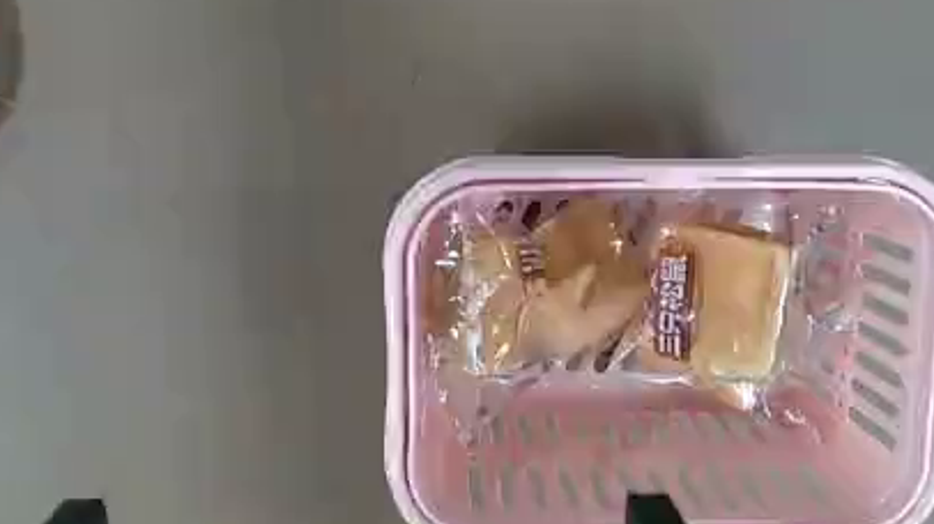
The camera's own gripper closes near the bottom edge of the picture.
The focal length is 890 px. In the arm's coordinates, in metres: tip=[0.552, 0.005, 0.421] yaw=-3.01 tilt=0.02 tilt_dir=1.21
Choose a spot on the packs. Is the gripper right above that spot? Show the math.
Packs: pixel (617, 304)
Where the gripper would land: (412, 231)
Error right in the image ≈ 0.117 m
Error up in the image ≈ -0.062 m
Image right, in the arm's axes = (cos(yaw), sin(yaw)) = (cos(-3.01), sin(-3.01)) = (-0.991, -0.131)
Image up, in the arm's axes = (-sin(yaw), cos(yaw)) = (0.131, -0.991)
Move = error right × image right + error up × image up = 0.117 × (-0.991, -0.131) + (-0.062) × (0.131, -0.991) = (-0.124, 0.046) m
Goal = tip + move = (0.552, 0.005) + (-0.124, 0.046) = (0.428, 0.051) m
Length of the move = √((-0.124)² + 0.046²) = 0.132 m
Lined up (within 0.02 m)? 0.132 ≥ 0.02, so no
